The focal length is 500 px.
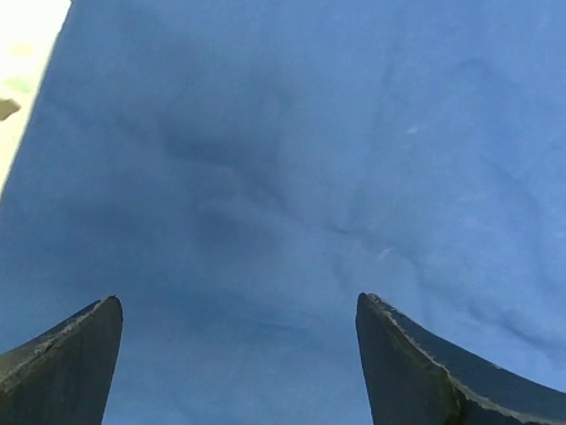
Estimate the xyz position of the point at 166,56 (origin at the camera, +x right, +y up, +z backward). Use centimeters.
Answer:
(-4.0, 5.3, -16.9)

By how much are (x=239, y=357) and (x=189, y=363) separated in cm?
2.0

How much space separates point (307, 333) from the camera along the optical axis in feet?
0.69

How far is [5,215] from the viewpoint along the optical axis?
168 mm

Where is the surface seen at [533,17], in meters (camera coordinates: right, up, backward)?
(0.099, 0.077, -0.200)

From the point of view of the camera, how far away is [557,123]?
0.704ft

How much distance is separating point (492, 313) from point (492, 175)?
0.215ft

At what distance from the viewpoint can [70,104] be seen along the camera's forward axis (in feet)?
0.54

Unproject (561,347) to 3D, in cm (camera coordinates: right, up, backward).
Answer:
(13.8, -6.7, -24.8)

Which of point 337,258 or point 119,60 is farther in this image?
point 337,258

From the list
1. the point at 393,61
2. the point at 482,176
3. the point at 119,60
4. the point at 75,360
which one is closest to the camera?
the point at 75,360

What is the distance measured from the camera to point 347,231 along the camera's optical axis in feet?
0.66

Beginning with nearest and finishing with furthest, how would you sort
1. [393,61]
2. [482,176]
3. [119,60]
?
[119,60] → [393,61] → [482,176]

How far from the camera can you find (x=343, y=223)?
7.90 inches

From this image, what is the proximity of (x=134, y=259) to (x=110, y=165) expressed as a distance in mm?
36

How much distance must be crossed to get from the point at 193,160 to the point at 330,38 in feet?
0.22

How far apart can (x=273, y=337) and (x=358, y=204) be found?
6.5cm

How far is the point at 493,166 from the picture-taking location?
21.2 cm

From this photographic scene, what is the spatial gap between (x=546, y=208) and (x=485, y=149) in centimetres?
4.5

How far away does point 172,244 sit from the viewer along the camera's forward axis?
18.5cm

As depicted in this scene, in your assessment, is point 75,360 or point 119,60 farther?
point 119,60

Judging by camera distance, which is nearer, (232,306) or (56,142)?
(56,142)

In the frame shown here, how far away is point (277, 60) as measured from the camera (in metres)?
0.18
